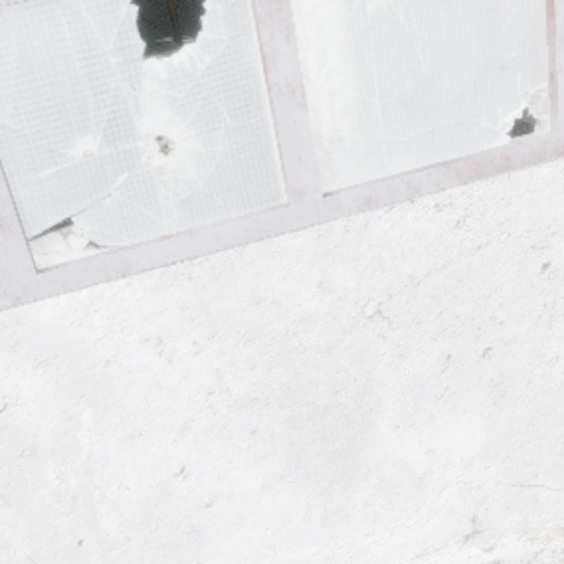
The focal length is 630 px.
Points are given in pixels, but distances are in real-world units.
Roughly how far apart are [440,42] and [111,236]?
267 inches

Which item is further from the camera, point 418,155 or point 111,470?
point 418,155

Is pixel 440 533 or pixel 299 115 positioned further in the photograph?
pixel 440 533

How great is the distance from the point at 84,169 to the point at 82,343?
15390 millimetres

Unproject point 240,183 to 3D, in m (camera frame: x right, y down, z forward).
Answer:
(-0.78, -1.81, 11.19)

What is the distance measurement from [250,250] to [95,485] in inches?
53.2

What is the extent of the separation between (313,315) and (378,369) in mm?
471

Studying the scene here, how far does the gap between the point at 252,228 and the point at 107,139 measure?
18344 mm

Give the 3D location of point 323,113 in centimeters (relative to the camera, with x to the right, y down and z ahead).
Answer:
(79, -346, 1274)

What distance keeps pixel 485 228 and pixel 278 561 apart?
202cm

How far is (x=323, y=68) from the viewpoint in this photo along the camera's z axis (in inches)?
471

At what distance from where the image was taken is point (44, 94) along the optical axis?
18600mm

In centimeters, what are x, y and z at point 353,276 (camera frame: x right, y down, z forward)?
(31, -4, 299)

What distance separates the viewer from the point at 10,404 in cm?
274

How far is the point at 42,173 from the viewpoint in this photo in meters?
17.5

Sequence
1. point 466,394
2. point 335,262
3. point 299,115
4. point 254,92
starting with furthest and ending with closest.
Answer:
point 254,92 > point 466,394 > point 335,262 > point 299,115

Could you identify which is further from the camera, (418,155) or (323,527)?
(418,155)

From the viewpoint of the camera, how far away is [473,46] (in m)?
12.4

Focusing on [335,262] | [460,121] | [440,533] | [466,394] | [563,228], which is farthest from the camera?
[460,121]

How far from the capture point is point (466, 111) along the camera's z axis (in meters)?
10.2

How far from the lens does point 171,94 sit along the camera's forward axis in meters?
10.1

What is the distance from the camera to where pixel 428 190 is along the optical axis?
9.77 feet

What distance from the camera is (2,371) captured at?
8.77 feet
